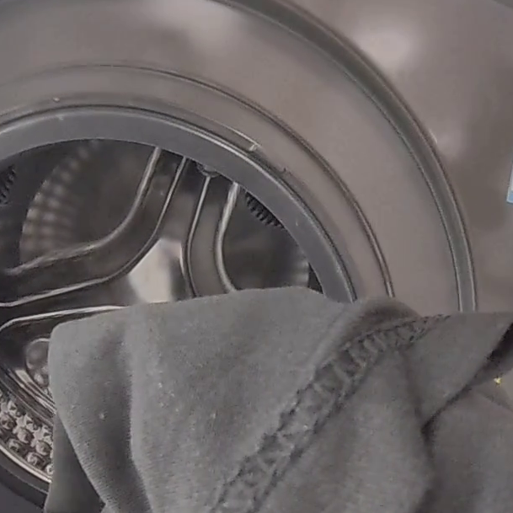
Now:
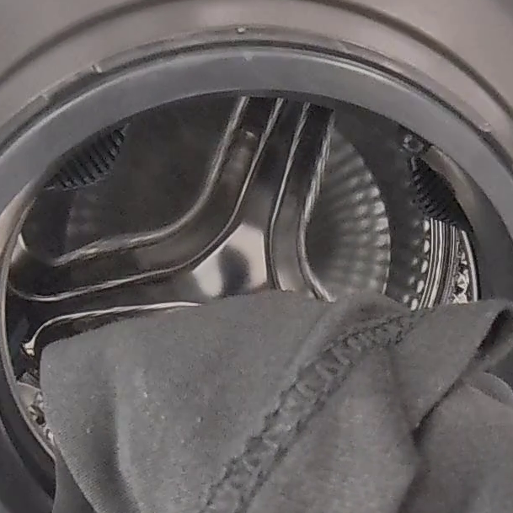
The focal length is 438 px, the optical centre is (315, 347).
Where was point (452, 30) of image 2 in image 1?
[221, 75]
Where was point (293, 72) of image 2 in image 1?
[95, 126]
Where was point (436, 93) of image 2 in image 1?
[207, 127]
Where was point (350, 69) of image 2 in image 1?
[136, 119]
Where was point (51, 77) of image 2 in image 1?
out of view
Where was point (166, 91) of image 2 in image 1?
[13, 148]
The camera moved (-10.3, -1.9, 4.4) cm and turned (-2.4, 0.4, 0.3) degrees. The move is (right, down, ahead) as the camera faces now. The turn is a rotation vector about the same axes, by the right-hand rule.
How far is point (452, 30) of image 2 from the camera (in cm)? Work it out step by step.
In image 1: (221, 75)
Lens distortion: too large to triangulate
Depth ≈ 14.5 cm
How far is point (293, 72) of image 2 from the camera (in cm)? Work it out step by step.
In image 1: (95, 126)
Lens distortion: too large to triangulate
Depth ≈ 14.0 cm
